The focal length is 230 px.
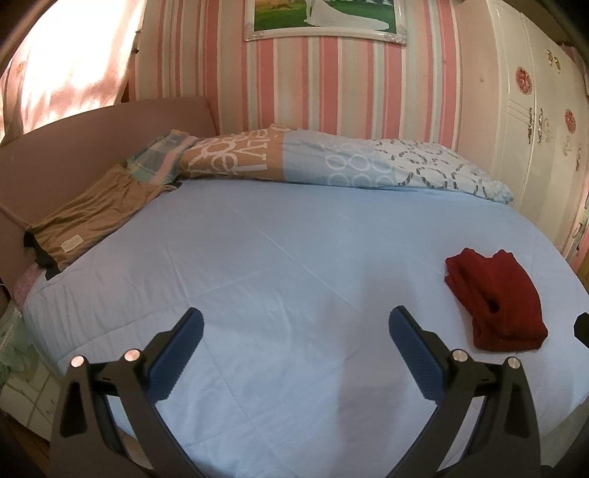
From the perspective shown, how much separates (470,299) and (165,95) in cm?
201.7

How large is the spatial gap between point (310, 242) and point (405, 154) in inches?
32.41

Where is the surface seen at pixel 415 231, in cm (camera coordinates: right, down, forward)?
(36.5, -3.2, 61.7)

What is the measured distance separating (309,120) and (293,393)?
1879 mm

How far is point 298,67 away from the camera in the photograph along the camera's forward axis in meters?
1.446

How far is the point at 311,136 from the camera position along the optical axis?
115.5 centimetres

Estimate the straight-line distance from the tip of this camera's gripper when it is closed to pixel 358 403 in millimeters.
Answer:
225

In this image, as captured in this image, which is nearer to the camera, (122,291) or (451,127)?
(122,291)

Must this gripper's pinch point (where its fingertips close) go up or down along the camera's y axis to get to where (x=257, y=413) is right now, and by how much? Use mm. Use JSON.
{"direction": "down", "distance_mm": 186}

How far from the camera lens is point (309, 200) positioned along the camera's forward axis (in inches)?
31.73

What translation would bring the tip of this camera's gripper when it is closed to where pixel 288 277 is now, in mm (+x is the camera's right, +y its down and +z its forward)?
(-13, 38, 325)

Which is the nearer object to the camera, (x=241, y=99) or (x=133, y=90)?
(x=133, y=90)

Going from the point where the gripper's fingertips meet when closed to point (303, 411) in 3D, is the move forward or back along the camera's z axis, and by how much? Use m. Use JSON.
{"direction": "forward", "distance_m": 0.102}

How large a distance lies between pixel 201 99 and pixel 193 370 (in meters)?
2.085

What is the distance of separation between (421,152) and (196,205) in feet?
3.815

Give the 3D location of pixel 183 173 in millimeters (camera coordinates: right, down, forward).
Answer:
(-608, -372, 1099)

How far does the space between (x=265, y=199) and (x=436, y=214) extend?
25.08 inches

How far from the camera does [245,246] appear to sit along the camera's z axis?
55.4 centimetres

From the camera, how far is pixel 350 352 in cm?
30.6

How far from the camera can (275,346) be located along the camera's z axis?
0.319 meters

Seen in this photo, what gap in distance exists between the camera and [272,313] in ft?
1.230

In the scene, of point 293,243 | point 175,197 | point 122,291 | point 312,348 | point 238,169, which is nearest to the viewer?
point 312,348

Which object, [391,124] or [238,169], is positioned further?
[391,124]

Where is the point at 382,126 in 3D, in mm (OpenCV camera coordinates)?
(718, -948, 1596)

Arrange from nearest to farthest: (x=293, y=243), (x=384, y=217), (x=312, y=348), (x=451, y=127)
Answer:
(x=312, y=348), (x=293, y=243), (x=384, y=217), (x=451, y=127)

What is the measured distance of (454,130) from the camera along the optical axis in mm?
1433

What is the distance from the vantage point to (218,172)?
1.049 m
